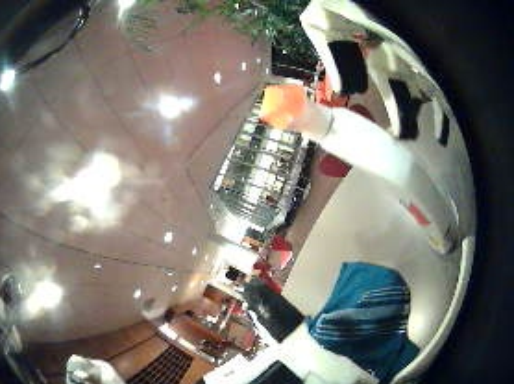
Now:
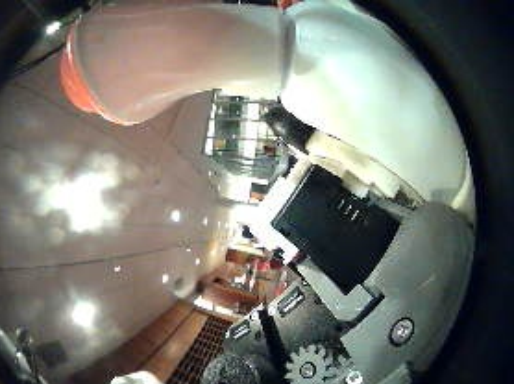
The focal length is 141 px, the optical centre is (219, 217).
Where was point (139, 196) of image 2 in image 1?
[142, 208]
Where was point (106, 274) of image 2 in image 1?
[85, 267]
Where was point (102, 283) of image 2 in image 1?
[79, 274]
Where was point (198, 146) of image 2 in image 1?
[209, 180]
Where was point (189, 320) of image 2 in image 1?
[149, 342]
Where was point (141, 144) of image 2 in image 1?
[160, 162]
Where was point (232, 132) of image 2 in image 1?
[242, 175]
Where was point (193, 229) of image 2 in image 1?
[180, 256]
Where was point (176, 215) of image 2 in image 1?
[169, 236]
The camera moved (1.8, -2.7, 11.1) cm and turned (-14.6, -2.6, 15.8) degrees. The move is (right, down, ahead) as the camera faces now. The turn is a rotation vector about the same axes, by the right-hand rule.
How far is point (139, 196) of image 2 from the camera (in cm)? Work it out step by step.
Match in image 1: (142, 208)
Lens distortion: too large to triangulate
Estimated depth ≈ 226.9 cm
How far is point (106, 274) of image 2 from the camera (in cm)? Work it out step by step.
Match in image 1: (85, 267)
Lens distortion: too large to triangulate
Estimated depth ≈ 186.3 cm
